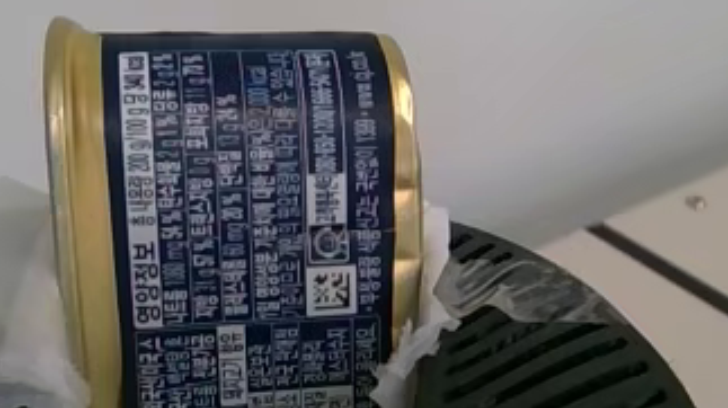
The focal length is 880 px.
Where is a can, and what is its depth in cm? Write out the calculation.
Position in the image: (260, 327)
Edges: (70, 338), (415, 305)
Size in the image = √((415 - 70)² + (338 - 305)²) = 347 px
Physical size ≈ 4.2 cm
Distance = focal length × physical size / size in the image = 880 × 4.2 / 347 = 10.7 cm
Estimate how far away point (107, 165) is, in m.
0.102
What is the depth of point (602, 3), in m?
0.515
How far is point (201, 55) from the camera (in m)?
0.104
